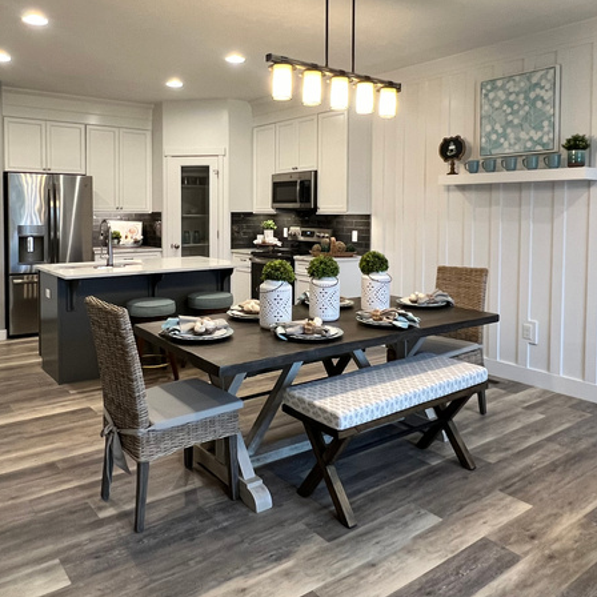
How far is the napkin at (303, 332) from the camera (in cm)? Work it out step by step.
Opposite edges: (274, 329), (340, 331)
True size ≈ 30.7 cm
Size in the image = √((340 − 274)² + (331 − 329)²) = 66 px
Focal length ≈ 560 px
Distance from the camera = focal length × true size ÷ size in the image = 560 × 30.7 ÷ 66 = 260.5 cm
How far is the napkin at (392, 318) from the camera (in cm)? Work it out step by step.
Opposite edges: (357, 316), (419, 320)
True size ≈ 31.9 cm
Size in the image = √((419 − 357)² + (320 − 316)²) = 62 px
Distance from the camera = focal length × true size ÷ size in the image = 560 × 31.9 ÷ 62 = 288.1 cm
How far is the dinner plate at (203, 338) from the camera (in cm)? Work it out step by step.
Opposite edges: (161, 335), (233, 332)
True size ≈ 32.3 cm
Size in the image = √((233 − 161)² + (335 − 332)²) = 72 px
Distance from the camera = focal length × true size ÷ size in the image = 560 × 32.3 ÷ 72 = 251.2 cm
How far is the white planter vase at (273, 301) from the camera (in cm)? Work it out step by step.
Opposite edges: (270, 279), (270, 330)
True size ≈ 24.5 cm
Size in the image = 330 − 279 = 51 px
Distance from the camera = focal length × true size ÷ size in the image = 560 × 24.5 ÷ 51 = 269.0 cm
